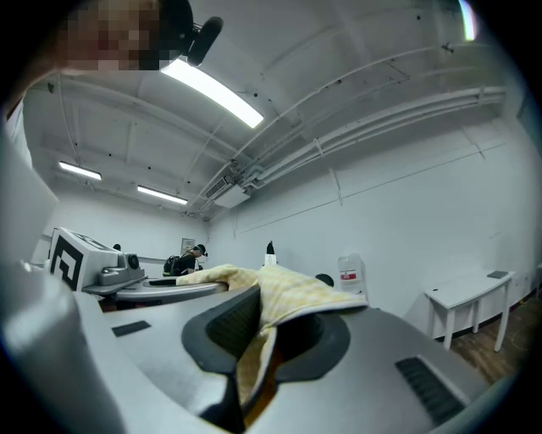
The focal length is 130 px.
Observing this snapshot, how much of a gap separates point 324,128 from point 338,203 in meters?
1.431

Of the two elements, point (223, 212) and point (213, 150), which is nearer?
point (213, 150)

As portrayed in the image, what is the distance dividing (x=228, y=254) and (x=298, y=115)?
133.09 inches

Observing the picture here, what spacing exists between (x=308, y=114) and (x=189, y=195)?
10.919ft

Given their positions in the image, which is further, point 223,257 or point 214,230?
point 214,230

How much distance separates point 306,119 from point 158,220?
4458mm

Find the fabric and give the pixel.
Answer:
(271, 314)

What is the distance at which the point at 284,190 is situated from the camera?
7.927 feet

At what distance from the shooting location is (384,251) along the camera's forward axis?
45.69 inches

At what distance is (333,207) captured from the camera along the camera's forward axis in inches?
67.78

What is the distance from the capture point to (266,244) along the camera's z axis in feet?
7.876

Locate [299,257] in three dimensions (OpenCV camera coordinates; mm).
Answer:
(426, 550, 1893)

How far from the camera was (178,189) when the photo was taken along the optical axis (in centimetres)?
276.7

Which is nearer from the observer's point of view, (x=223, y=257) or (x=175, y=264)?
(x=175, y=264)

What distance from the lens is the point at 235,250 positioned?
2.990 meters

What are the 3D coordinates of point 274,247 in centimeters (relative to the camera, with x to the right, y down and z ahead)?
(5.7, 46.2, 225.9)

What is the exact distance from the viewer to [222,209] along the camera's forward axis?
3.923 meters

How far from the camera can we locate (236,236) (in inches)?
121.67
